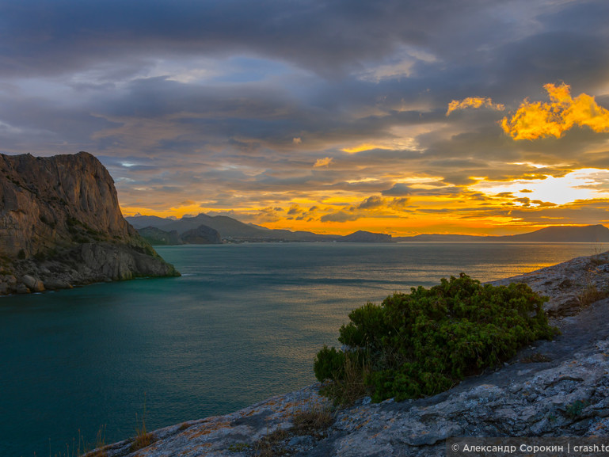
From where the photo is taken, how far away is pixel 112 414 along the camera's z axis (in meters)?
22.0

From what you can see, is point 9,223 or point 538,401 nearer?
point 538,401

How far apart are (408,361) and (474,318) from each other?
2040 mm

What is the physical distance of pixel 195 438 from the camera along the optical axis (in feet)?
29.6

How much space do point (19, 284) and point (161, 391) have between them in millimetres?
60187

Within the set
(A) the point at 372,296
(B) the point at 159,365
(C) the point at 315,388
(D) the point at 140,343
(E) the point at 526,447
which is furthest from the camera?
(A) the point at 372,296

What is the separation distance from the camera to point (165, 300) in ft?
216

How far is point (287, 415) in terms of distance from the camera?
30.5 feet

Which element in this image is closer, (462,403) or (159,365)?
(462,403)

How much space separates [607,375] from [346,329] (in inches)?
276

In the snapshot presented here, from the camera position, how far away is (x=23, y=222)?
74.7 metres

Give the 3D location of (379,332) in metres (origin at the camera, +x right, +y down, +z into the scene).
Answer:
(2.32, 3.20, 11.03)

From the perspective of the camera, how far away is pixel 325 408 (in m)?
8.96

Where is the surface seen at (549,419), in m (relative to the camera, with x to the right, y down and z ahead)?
(3.93, 3.07, 5.69)

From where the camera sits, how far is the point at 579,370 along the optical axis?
6.46 metres

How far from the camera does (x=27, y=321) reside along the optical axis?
47612 mm

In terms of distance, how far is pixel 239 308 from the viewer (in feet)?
189

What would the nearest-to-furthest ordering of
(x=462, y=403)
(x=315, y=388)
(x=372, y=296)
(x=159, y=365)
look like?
(x=462, y=403) < (x=315, y=388) < (x=159, y=365) < (x=372, y=296)

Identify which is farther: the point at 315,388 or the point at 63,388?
the point at 63,388

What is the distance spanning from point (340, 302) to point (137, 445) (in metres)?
54.6

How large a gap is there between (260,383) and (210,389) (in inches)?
139

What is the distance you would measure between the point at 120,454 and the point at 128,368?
2375cm

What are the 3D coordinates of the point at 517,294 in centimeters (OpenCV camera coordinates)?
(569, 176, 949)
